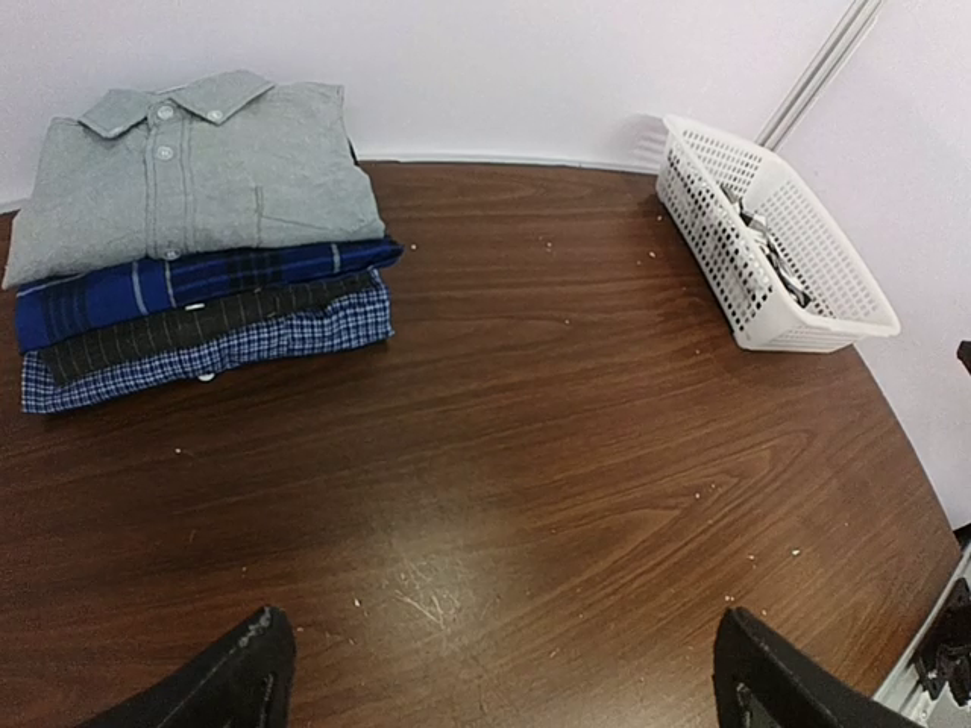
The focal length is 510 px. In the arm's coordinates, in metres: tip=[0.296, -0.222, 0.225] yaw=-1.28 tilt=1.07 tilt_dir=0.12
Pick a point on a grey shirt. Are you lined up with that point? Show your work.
Grey shirt: at (231, 160)
Going straight down, the gripper lands at: (391, 671)
Error right in the image ≈ -0.156 m
Error up in the image ≈ 0.265 m
Image right, in the arm's axes = (cos(yaw), sin(yaw)) = (cos(-1.28), sin(-1.28)) = (0.287, -0.958)
Image up, in the arm's axes = (-sin(yaw), cos(yaw)) = (0.958, 0.287)
Move = error right * image right + error up * image up = -0.156 * (0.287, -0.958) + 0.265 * (0.958, 0.287) = (0.209, 0.226) m
New position = tip + move = (0.296, -0.222) + (0.209, 0.226) = (0.505, 0.004) m
Length of the move = sqrt(0.209^2 + 0.226^2) = 0.308 m
Lined up (within 0.02 m)? 0.308 >= 0.02, so no
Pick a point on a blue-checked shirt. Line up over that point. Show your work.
Blue-checked shirt: at (58, 310)
Going straight down, the gripper lands at: (391, 671)
Error right in the image ≈ -0.239 m
Error up in the image ≈ 0.153 m
Image right, in the arm's axes = (cos(yaw), sin(yaw)) = (cos(-1.28), sin(-1.28)) = (0.287, -0.958)
Image up, in the arm's axes = (-sin(yaw), cos(yaw)) = (0.958, 0.287)
Move = error right * image right + error up * image up = -0.239 * (0.287, -0.958) + 0.153 * (0.958, 0.287) = (0.078, 0.273) m
New position = tip + move = (0.296, -0.222) + (0.078, 0.273) = (0.374, 0.051) m
Length of the move = sqrt(0.078^2 + 0.273^2) = 0.284 m
Already lined up (within 0.02 m)? 0.284 >= 0.02, so no
